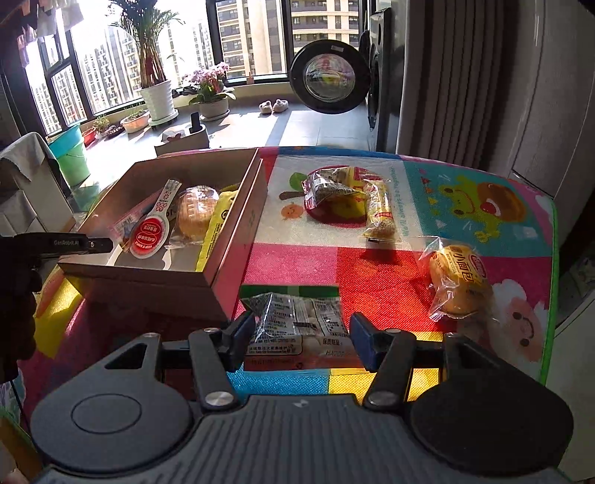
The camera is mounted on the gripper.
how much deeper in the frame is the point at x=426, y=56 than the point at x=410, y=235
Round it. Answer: 24 cm
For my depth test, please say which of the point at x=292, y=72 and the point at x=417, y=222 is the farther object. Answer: The point at x=292, y=72
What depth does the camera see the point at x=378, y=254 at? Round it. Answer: 28 cm
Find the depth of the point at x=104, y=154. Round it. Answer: 201 cm
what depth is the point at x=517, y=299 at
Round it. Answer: 23 cm
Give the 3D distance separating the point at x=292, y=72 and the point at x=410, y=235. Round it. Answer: 160 cm
